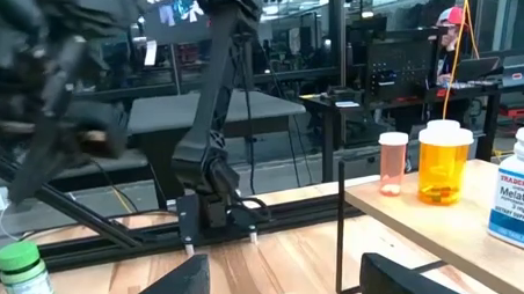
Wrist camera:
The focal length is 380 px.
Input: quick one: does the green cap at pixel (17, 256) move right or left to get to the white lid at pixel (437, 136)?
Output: right
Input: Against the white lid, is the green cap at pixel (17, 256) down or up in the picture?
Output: down
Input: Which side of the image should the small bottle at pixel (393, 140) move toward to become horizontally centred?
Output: left
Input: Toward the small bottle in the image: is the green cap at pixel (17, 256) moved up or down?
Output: up
